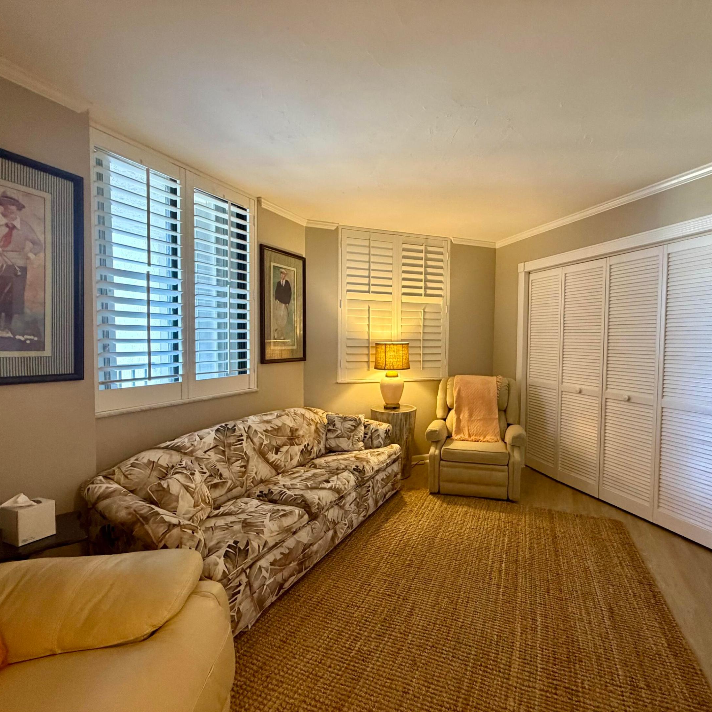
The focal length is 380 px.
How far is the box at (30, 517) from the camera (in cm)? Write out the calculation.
Edge pixels: (1, 521), (55, 521)
Physical size: about 21.8 cm
Apparent size = 55 - 1 = 54 px
Depth = focal length * physical size / apparent size = 380 * 21.8 / 54 = 153.4 cm
